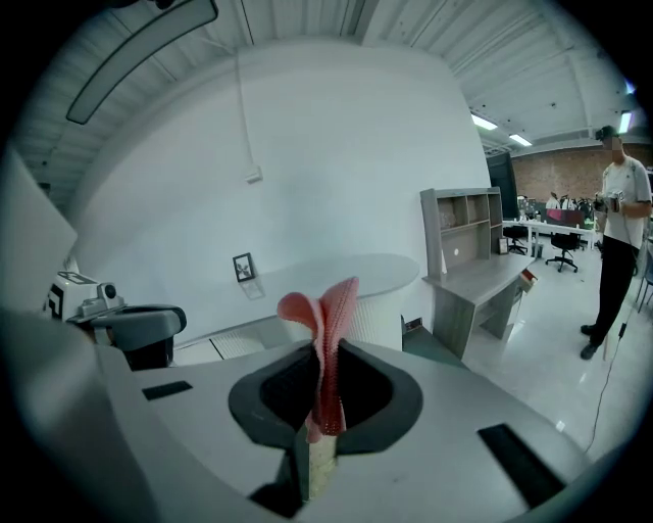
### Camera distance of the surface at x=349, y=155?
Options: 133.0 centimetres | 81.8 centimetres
81.8 centimetres

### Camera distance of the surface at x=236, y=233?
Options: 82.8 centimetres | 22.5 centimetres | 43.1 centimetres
82.8 centimetres

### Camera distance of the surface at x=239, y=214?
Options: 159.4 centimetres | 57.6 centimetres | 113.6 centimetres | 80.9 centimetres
80.9 centimetres

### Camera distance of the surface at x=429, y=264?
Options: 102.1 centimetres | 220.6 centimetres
102.1 centimetres

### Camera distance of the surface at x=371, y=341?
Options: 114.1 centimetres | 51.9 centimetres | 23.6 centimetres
51.9 centimetres

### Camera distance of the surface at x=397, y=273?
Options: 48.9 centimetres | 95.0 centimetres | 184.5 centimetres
48.9 centimetres

